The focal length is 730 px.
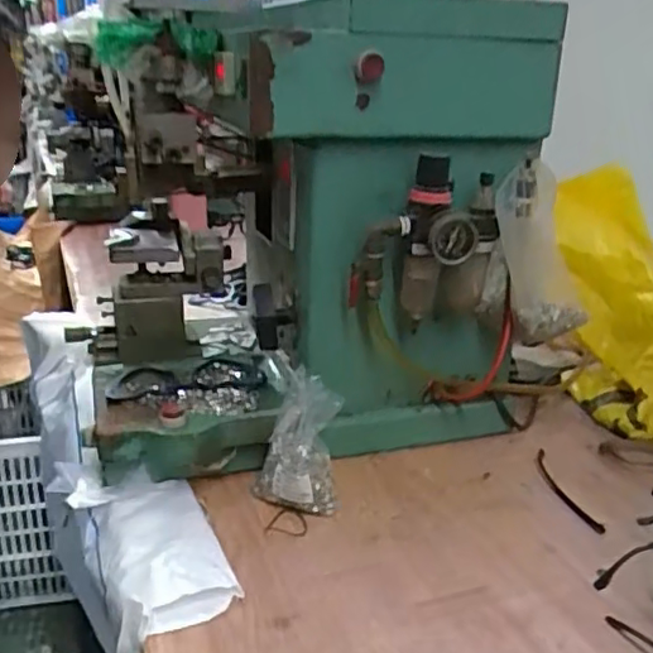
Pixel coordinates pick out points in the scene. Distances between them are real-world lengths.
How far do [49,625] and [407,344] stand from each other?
1.174 metres

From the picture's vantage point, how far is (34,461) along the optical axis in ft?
4.736

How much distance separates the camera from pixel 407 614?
1.706 ft

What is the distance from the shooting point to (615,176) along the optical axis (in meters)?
0.834

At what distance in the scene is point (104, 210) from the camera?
1743 millimetres

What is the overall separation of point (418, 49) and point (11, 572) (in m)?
1.360

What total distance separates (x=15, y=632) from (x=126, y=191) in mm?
1121

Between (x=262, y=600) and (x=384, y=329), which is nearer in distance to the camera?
(x=262, y=600)

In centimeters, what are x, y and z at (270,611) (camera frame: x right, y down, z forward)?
(-4.0, 20.5, 52.1)

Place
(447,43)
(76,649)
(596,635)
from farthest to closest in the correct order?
(76,649) > (447,43) > (596,635)

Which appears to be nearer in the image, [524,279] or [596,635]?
[596,635]

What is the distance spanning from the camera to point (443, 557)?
22.99 inches

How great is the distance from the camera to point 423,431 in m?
0.751

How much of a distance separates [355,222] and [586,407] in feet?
1.193

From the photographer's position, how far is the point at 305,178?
66.6 cm

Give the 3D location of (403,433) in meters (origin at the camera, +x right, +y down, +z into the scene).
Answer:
(0.079, 0.110, 0.745)

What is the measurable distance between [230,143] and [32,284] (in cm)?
111.2

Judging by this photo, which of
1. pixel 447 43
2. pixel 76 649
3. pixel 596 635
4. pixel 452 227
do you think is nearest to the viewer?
pixel 596 635

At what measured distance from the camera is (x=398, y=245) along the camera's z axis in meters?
0.637

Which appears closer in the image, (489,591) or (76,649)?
(489,591)

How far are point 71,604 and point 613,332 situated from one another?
1.243m

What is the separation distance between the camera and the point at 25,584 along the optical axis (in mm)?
1526

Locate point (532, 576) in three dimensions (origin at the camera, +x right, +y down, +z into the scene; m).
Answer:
(0.161, 0.196, 0.564)
